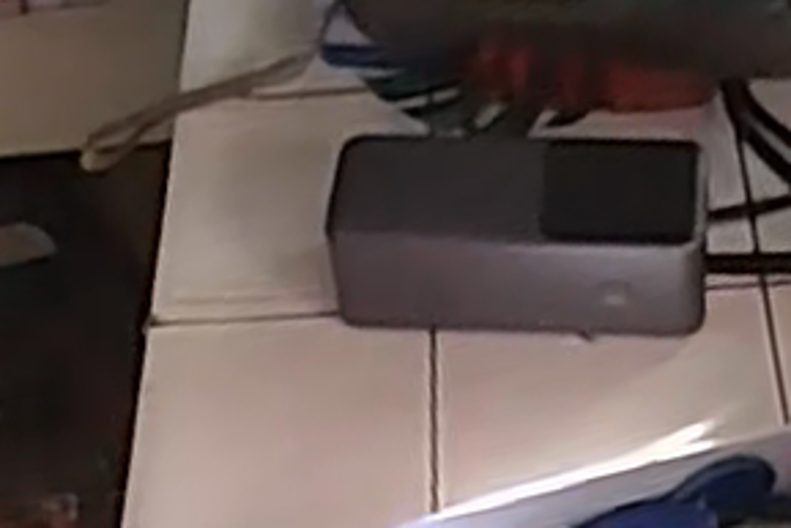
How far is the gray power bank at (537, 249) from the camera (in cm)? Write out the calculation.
Edge pixels: (324, 231), (706, 240)
True span: about 13.5 cm
Span in pixels = sqrt((706 - 324)^2 + (240 - 231)^2) = 382 px
Focal length: about 1900 px
Distance from the camera = focal length * true span / span in pixels = 1900 * 13.5 / 382 = 67.1 cm
